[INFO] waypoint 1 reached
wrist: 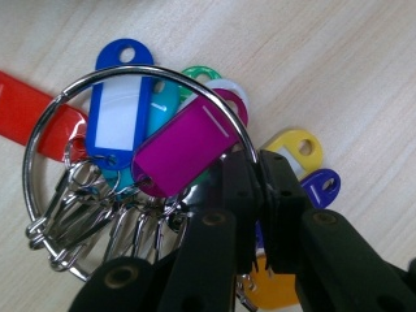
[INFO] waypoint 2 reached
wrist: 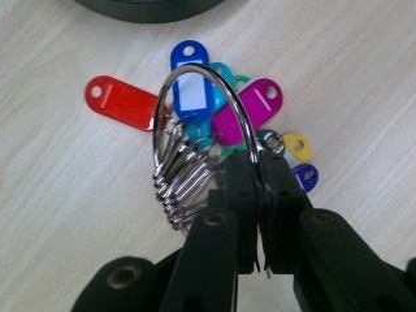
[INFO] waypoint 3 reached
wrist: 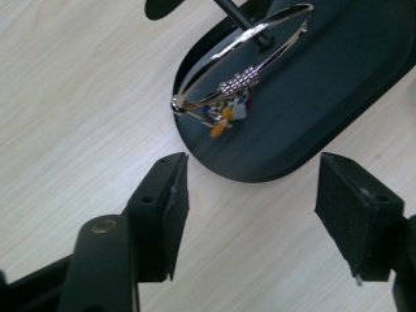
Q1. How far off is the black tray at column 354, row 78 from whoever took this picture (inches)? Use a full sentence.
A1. The black tray at column 354, row 78 appears at a camera distance of 11.4 inches.

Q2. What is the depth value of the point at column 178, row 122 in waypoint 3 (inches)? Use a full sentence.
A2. The range from the camera to the point at column 178, row 122 in waypoint 3 is 11.3 inches.

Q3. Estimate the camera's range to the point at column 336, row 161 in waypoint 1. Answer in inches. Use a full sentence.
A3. The z-distance from the camera to the point at column 336, row 161 in waypoint 1 is 4.8 inches.

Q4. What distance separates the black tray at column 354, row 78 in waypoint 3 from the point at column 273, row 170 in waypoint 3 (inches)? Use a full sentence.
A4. The direct distance between the black tray at column 354, row 78 in waypoint 3 and the point at column 273, row 170 in waypoint 3 works out to 5.2 inches.

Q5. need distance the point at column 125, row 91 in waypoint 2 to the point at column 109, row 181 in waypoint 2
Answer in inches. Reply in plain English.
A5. Straight-line distance, the point at column 125, row 91 in waypoint 2 to the point at column 109, row 181 in waypoint 2: 2.1 inches.

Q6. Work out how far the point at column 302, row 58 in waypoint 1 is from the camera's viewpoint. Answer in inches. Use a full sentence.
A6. Measured from the camera, the point at column 302, row 58 in waypoint 1 is 4.4 inches away.

